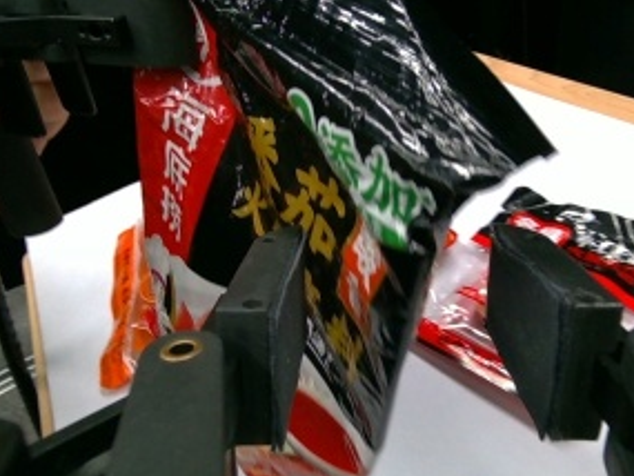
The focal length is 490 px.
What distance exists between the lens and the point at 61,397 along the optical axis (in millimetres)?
334

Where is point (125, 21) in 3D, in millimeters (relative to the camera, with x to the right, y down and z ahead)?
(-59, -68, 154)

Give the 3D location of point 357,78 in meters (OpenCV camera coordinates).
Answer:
(0.009, -0.036, 0.109)

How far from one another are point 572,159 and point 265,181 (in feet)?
1.125

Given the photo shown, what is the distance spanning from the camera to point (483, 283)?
11.64 inches

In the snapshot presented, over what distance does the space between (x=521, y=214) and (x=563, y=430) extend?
0.957 feet

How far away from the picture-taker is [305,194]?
0.422ft

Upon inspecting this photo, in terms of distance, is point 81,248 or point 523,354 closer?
point 523,354

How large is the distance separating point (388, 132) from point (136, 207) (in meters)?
0.434

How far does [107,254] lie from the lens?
1.452ft

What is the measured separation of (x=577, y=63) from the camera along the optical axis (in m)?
1.507

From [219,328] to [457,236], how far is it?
29.2 cm

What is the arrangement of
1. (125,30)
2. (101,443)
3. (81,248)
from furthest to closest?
(81,248), (125,30), (101,443)

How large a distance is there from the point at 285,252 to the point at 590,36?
5.650 ft

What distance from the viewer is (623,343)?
0.217ft

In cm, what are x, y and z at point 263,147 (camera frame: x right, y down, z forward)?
(-1.5, -2.6, 13.9)

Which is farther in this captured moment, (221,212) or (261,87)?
(221,212)

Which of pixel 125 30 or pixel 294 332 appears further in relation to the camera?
pixel 125 30

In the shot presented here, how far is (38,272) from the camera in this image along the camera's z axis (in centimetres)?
44.7

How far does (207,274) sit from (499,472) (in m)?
0.170

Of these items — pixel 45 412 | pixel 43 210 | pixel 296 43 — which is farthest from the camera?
pixel 45 412

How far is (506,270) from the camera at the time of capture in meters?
0.090

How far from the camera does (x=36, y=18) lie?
154mm
